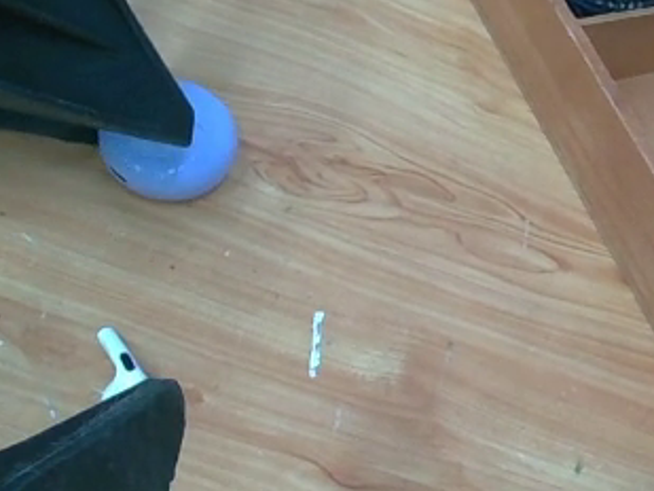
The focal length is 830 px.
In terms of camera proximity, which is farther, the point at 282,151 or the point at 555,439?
the point at 282,151

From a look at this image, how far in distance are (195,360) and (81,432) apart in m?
0.18

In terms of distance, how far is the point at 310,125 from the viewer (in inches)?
13.86

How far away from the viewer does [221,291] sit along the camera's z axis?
310mm

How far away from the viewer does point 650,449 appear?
0.30 metres

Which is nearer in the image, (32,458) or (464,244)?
(32,458)

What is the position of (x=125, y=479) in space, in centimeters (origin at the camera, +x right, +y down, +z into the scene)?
(-3.1, 3.6, 13.2)

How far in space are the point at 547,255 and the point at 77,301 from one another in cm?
18.2

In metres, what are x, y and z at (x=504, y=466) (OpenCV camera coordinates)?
(0.064, 0.080, 0.290)

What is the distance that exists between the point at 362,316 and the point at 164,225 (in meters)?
0.08

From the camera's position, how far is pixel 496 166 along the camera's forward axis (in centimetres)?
35.6

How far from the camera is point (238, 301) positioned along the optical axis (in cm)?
30.9

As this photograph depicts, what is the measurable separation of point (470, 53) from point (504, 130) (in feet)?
0.14

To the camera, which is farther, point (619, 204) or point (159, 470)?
point (619, 204)

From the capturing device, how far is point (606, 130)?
0.33 metres

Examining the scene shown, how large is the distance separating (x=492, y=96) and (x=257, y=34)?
107mm

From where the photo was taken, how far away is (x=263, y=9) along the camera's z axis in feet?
1.25

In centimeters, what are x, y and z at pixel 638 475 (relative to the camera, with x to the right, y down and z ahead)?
(11.7, 8.7, 29.4)

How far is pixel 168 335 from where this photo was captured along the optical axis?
0.980 feet

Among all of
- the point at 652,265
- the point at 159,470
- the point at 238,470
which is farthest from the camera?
the point at 652,265

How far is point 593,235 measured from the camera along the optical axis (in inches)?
13.60

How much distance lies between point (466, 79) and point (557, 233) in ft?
0.28

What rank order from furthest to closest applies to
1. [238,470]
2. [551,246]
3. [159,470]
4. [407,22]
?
[407,22], [551,246], [238,470], [159,470]
